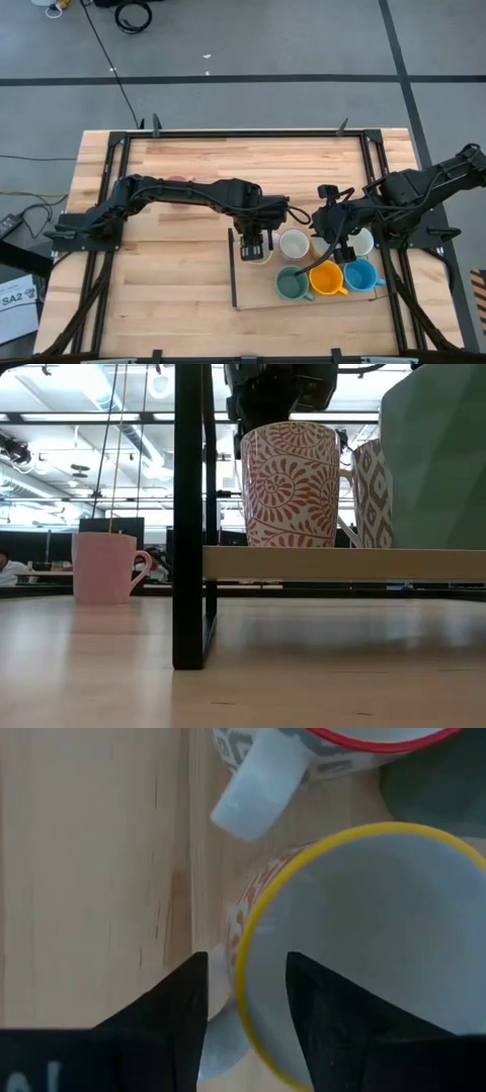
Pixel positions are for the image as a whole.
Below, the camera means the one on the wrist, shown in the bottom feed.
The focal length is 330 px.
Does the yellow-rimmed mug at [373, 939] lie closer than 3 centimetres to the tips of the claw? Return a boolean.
False
